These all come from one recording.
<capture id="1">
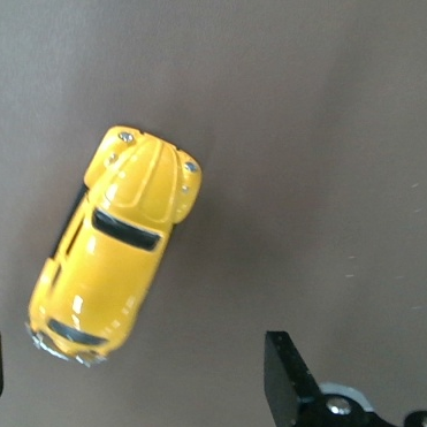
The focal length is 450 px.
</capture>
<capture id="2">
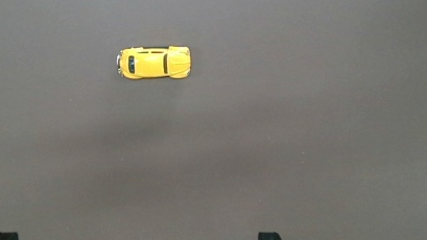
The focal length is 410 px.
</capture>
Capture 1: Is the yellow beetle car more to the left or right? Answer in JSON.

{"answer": "left"}

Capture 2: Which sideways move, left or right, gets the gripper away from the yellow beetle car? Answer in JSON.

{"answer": "right"}

